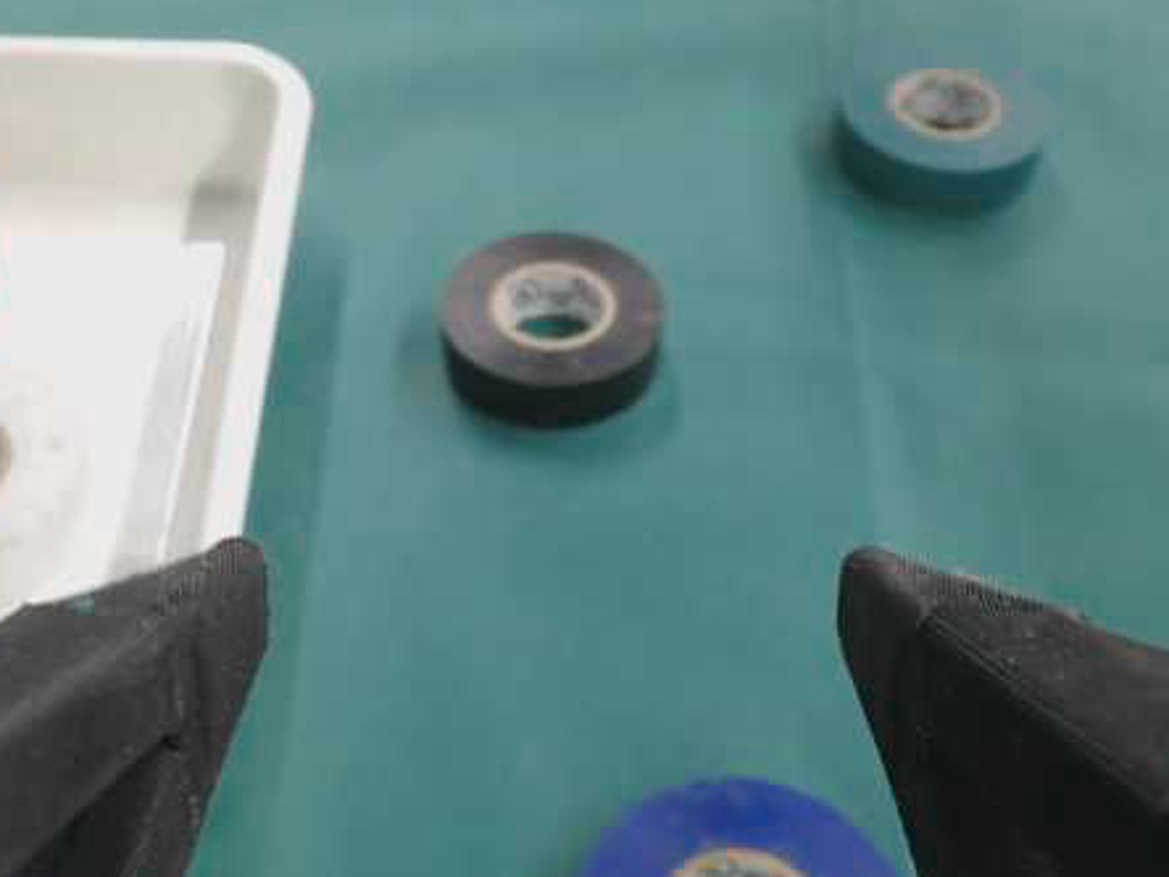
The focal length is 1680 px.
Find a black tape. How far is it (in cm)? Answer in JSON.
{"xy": [548, 314], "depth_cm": 51.2}
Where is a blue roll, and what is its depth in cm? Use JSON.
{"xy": [764, 846], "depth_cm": 38.2}
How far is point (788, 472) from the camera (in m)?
0.482
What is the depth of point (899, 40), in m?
0.609
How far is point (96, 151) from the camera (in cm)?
55.1
